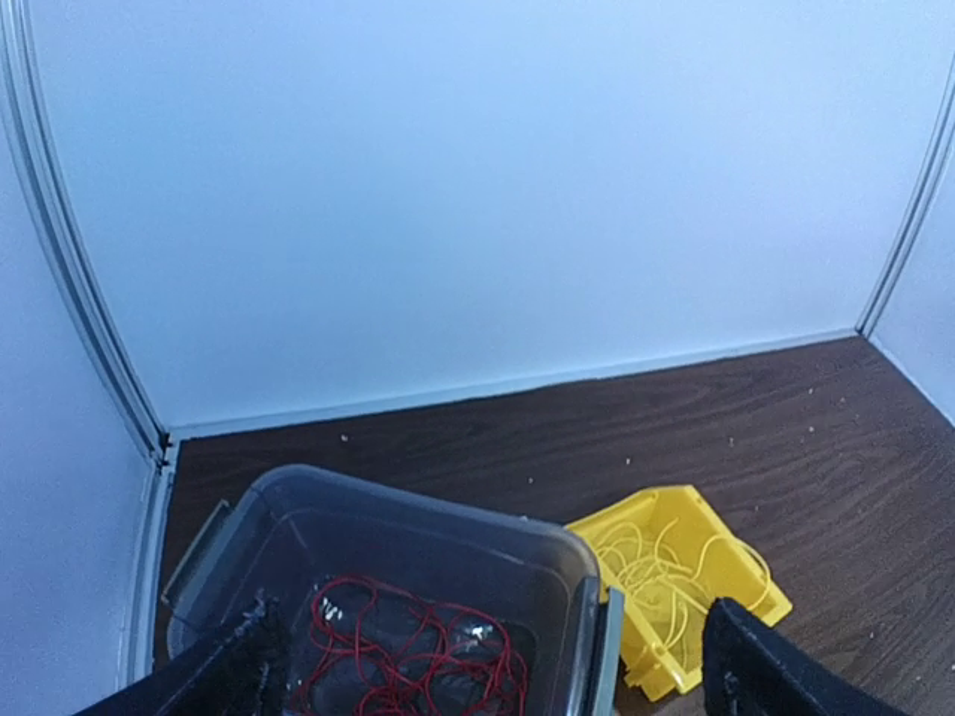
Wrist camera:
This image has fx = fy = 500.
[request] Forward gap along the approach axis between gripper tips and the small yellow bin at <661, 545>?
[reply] Still 27.0cm.
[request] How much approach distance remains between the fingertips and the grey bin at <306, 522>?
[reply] Approx. 21.2cm.
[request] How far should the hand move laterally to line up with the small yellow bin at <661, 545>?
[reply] Maybe 15.8cm to the right.
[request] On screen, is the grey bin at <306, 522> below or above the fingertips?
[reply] The grey bin at <306, 522> appears above the fingertips in the frame.
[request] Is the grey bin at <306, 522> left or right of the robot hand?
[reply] The grey bin at <306, 522>? left.
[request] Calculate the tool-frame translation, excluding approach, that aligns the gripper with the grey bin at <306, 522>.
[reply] Move the gripper 14.4cm to the left and 16.3cm down.
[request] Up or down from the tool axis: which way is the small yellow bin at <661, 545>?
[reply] It's down in the gripper's frame.
